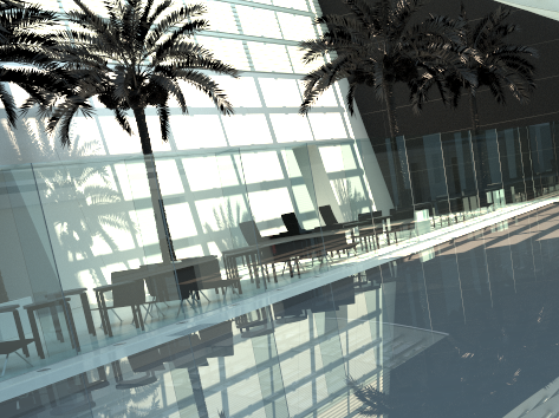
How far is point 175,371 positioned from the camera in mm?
12017

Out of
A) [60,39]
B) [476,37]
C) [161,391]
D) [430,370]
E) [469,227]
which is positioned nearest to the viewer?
[430,370]

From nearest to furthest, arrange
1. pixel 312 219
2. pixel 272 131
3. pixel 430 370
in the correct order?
pixel 430 370 < pixel 312 219 < pixel 272 131

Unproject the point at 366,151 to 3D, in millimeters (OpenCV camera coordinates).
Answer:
(2055, -1293, 25117)

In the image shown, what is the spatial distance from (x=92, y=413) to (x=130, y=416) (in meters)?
0.66

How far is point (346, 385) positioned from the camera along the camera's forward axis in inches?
365

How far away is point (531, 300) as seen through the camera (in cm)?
1276

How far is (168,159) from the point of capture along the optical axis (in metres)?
17.7

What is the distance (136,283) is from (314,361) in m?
6.01

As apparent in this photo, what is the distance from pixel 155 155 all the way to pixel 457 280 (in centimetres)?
522

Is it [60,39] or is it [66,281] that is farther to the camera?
[60,39]

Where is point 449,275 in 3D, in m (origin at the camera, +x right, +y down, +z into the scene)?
(2.85, 1.08, 17.52)

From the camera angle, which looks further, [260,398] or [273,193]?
[273,193]

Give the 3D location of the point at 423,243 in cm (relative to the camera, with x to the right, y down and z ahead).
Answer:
(359, 83, 2624)

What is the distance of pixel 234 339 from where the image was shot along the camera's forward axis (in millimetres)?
13998

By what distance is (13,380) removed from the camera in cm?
1334

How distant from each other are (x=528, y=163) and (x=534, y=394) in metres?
31.6

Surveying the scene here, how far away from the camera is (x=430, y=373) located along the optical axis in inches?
360

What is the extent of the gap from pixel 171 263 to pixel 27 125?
373 inches

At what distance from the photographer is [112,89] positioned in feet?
80.2

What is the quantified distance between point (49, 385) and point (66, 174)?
3.74 metres

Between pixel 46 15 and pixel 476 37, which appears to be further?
pixel 476 37

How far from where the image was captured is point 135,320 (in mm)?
16151
